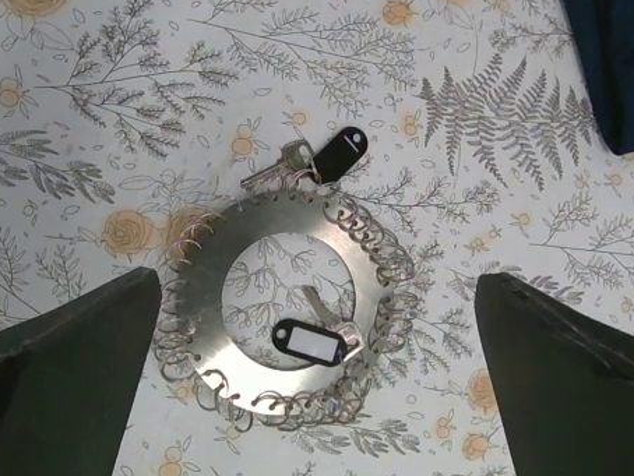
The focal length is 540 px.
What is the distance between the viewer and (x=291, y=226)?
0.349 meters

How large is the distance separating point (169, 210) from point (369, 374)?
0.165 meters

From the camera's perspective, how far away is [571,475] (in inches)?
3.85

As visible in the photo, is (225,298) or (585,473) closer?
(585,473)

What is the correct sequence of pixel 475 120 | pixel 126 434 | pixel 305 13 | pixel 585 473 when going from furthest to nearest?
1. pixel 475 120
2. pixel 305 13
3. pixel 126 434
4. pixel 585 473

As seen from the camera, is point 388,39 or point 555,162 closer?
point 388,39

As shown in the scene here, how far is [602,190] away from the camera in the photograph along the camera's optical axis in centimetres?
40.4

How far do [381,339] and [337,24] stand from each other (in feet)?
0.703

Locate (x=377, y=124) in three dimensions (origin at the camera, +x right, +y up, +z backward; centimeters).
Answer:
(4.1, 7.7, -36.6)

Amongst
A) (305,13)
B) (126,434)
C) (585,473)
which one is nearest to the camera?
(585,473)

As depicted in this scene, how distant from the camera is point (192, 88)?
340 millimetres

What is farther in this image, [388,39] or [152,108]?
[388,39]

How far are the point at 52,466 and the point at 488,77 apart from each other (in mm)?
372

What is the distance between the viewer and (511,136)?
389 millimetres

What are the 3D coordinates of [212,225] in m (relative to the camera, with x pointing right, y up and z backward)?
(-0.064, 0.008, -0.338)

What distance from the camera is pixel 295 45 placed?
356 mm

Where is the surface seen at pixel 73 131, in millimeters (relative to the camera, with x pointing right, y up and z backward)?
(-146, 64, -324)

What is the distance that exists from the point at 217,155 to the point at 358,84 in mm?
107

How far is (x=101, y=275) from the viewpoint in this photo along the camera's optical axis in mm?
324

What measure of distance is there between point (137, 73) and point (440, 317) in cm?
25.2

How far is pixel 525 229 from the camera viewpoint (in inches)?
15.25

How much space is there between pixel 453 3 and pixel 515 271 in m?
0.199

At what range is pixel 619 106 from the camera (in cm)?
38.8
